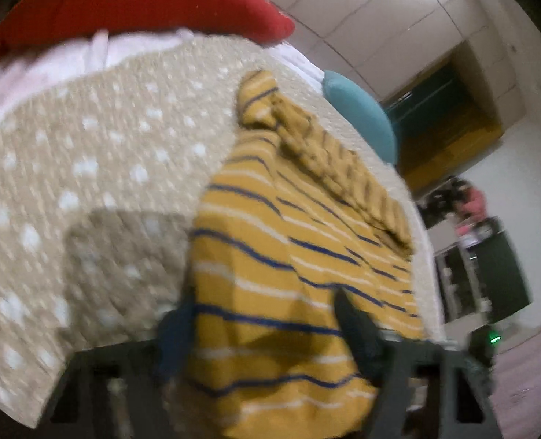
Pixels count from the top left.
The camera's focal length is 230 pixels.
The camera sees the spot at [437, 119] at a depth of 259.7 centimetres.
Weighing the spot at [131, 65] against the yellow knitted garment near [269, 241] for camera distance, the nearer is the yellow knitted garment near [269, 241].
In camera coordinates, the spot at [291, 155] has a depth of 26.9 centimetres.
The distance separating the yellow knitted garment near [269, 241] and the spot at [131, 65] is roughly 25.3 centimetres.
